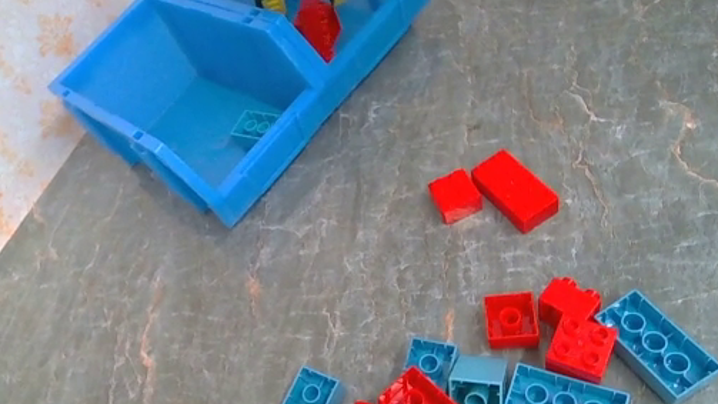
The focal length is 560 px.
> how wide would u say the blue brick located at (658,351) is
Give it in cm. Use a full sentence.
The span of the blue brick located at (658,351) from edge to edge is 4 centimeters.
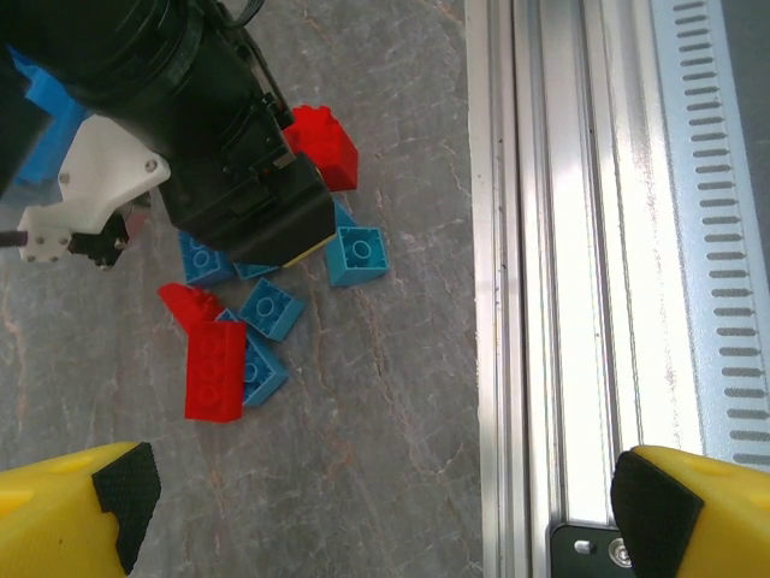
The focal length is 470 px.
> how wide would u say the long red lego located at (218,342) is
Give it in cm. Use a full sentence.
The span of the long red lego located at (218,342) from edge to edge is 4 centimeters.
